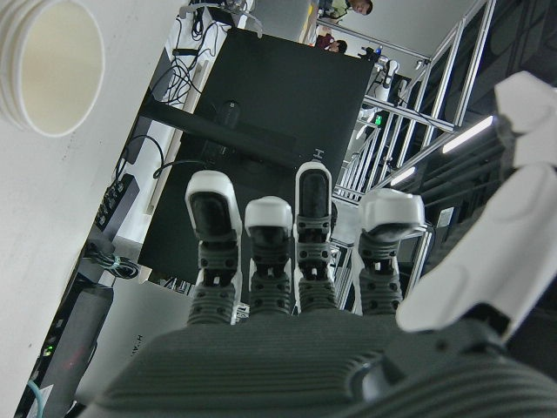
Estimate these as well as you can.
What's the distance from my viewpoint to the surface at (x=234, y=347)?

Its depth is about 0.10 meters.

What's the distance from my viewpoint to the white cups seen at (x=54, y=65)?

Its depth is about 0.26 meters.

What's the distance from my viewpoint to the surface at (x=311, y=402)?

Its depth is about 0.09 meters.

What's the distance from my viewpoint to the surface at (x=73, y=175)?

Its depth is about 0.51 meters.

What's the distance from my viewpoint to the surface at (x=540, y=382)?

Its depth is about 0.08 meters.

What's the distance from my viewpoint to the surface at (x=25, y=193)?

Its depth is about 0.43 meters.

